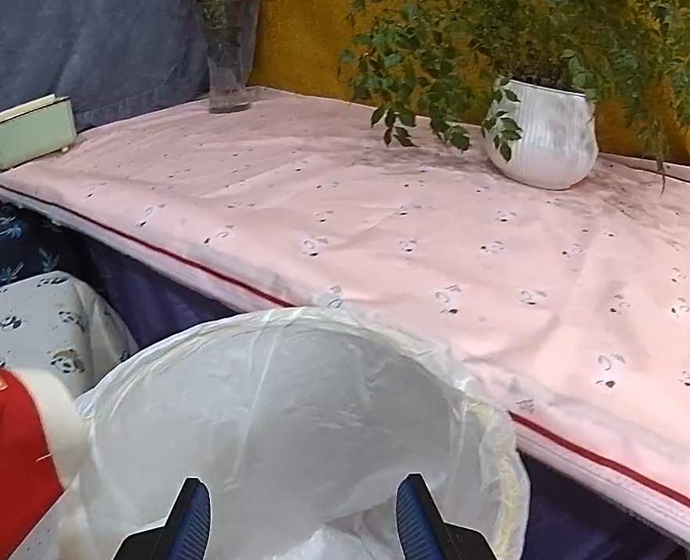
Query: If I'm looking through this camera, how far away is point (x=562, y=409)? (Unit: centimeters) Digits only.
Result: 24.8
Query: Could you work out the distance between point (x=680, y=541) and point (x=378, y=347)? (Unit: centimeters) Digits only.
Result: 22.7
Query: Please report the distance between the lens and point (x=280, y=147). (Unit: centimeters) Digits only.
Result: 73.0
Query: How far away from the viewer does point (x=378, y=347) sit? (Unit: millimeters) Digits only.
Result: 311
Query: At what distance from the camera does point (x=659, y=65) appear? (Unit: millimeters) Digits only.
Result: 437
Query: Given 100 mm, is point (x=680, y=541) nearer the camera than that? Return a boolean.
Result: false
